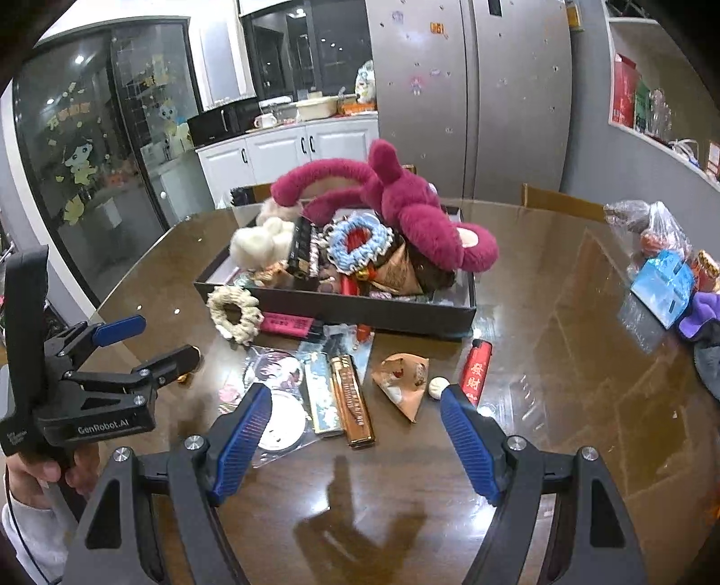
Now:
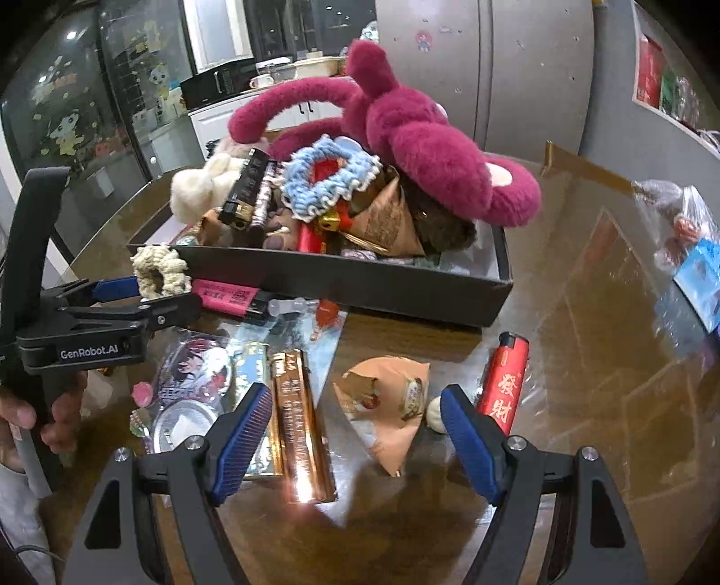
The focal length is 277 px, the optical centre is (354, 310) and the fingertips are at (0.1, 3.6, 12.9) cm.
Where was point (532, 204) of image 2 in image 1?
[491, 257]
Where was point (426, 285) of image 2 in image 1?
[424, 314]
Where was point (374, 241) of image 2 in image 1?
[390, 286]
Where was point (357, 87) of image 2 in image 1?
[373, 172]
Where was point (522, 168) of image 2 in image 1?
[488, 228]
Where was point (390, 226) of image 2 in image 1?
[400, 276]
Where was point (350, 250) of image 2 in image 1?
[375, 292]
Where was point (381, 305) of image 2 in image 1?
[396, 327]
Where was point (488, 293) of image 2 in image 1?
[463, 315]
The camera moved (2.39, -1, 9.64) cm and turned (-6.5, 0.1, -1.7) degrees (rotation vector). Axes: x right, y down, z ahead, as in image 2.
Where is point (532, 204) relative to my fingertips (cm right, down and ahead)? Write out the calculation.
Match in image 1: (491, 257)
Lens distortion: too large to triangulate
Estimated depth ≈ 13.3 cm
Right of the camera ≈ 10.7 cm
Down from the camera ≈ -6.4 cm
Offset = (right, down, depth) − fingertips = (10.7, -6.4, 13.3) − (0.1, 3.6, 12.9) = (10.6, -10.0, 0.4) cm
Between the fingers? no
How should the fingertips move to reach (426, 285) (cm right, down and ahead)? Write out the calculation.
Match in image 1: (424, 314)
Lens distortion: small
With the camera's turn undone = (424, 314) rotated by (6.5, -0.1, 1.7) degrees = (424, 285)
Shift in x = 424 − 426 = -2 px, too small to triangulate
Estimated depth ≈ 13.9 cm
Right of the camera = (x − centre x) × depth ÷ focal length = (426 − 354) × 13.9 ÷ 277 = 3.6 cm
Down from the camera = (y − centre y) × depth ÷ focal length = (285 − 310) × 13.9 ÷ 277 = -1.3 cm
Offset = (right, down, depth) − fingertips = (3.6, -1.3, 13.9) − (0.1, 3.6, 12.9) = (3.5, -4.9, 1.0) cm
Between the fingers? no
